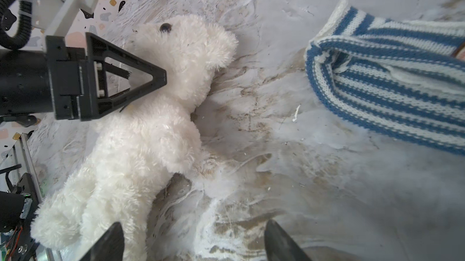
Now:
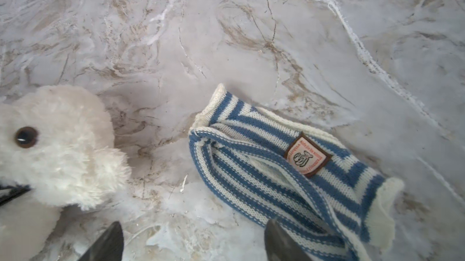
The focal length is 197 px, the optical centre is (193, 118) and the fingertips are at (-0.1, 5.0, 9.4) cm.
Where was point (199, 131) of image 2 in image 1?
[321, 41]
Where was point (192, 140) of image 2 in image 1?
[311, 55]
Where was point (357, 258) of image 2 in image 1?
out of view
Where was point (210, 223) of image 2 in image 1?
[336, 148]
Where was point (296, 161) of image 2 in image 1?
out of view
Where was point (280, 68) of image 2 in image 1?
out of view
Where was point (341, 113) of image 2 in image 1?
out of view
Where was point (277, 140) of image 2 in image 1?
[434, 46]
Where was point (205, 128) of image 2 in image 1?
[328, 38]
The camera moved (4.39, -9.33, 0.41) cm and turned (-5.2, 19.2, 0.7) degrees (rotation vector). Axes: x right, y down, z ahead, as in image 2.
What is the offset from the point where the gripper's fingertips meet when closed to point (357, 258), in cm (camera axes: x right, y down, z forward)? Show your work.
Match in image 1: out of view, so can't triangulate
Depth by eye ≈ 13.8 cm
Right of the camera ≈ 11.5 cm
Down from the camera ≈ 9.2 cm
From the fingertips = (right, down, depth) − fingertips = (11.5, 9.2, 13.8) − (-0.1, 5.0, 9.4) = (11.6, 4.2, 4.4) cm
Would the fingertips close on that exact spot? no
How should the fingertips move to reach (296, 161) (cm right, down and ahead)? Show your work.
Match in image 1: out of view, so can't triangulate
Depth by eye ≈ 19.6 cm
Right of the camera ≈ 10.2 cm
Down from the camera ≈ 4.0 cm
From the fingertips = (right, down, depth) − fingertips = (10.2, 4.0, 19.6) − (-0.1, 5.0, 9.4) = (10.3, -1.0, 10.2) cm
Would the fingertips close on that exact spot? no
